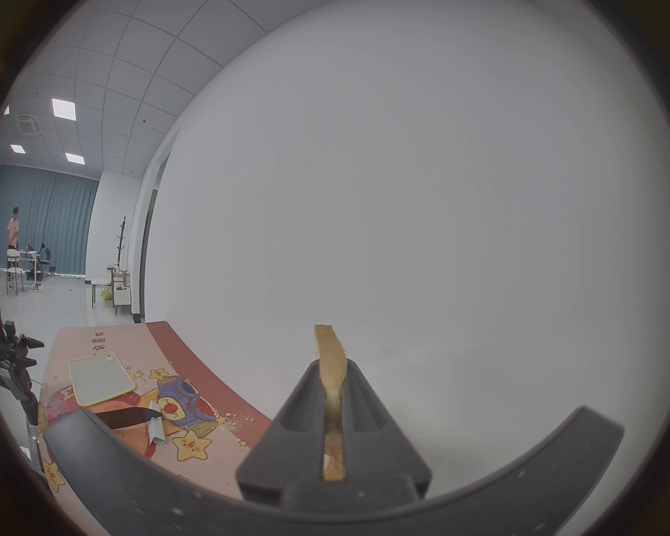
Q: How much deeper does point (x=211, y=238) sit in the image than point (x=428, y=182)?
A: 26.7 cm
Q: Tell which is farther away: point (x=191, y=377) or point (x=451, y=254).
A: Point (x=191, y=377)
Q: Going by depth from the camera, is point (x=457, y=393) the nearer one relative to point (x=326, y=163)?
A: Yes
Q: From where this photo was taken, how far away is point (x=304, y=239)?
A: 33.8 cm
